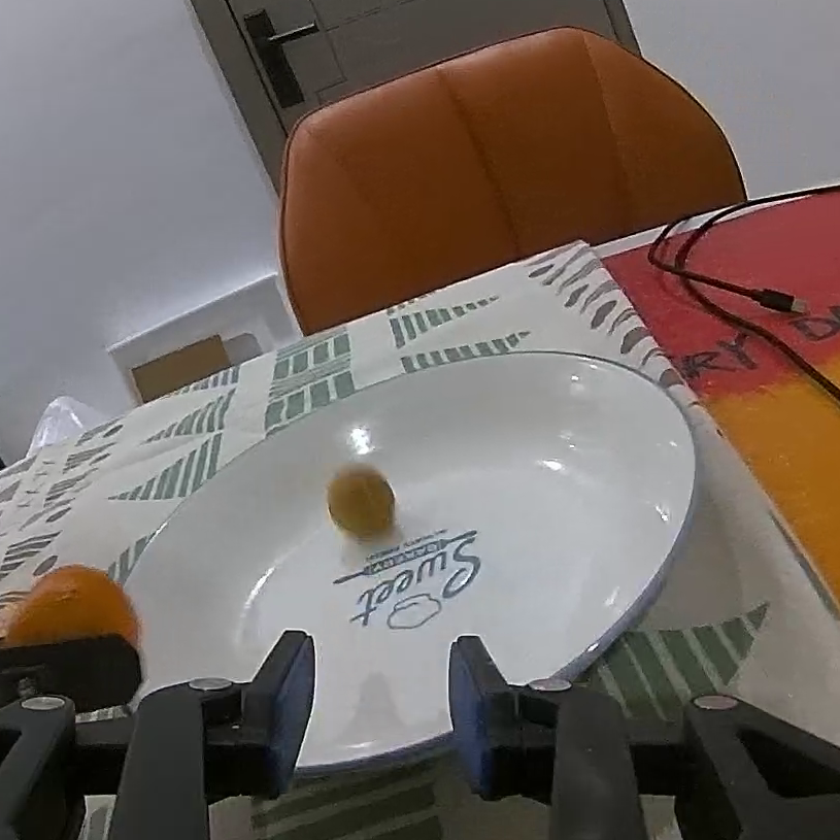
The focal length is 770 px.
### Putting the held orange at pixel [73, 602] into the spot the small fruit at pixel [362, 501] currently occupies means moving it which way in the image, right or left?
right

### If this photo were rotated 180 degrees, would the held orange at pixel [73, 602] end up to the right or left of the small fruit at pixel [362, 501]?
right

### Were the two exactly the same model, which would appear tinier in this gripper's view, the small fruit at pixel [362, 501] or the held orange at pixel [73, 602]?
the small fruit

